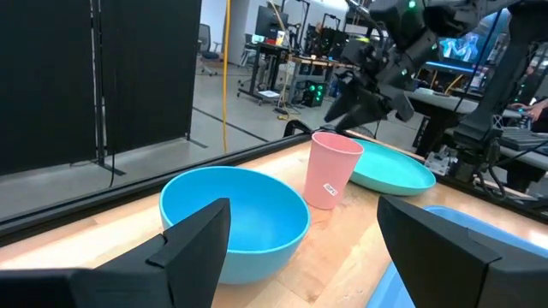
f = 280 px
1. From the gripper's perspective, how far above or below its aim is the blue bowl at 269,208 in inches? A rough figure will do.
down 5
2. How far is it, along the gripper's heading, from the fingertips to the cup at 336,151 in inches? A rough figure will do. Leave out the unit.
11
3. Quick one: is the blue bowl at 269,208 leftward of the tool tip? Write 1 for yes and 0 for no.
1
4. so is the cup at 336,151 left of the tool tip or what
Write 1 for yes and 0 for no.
0
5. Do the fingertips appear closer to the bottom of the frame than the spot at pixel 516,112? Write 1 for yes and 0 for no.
1
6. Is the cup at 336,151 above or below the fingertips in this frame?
above
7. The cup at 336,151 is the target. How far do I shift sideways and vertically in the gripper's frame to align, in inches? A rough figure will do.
right 3, then down 3
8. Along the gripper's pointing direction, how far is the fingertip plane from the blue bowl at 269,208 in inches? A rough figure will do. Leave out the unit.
8
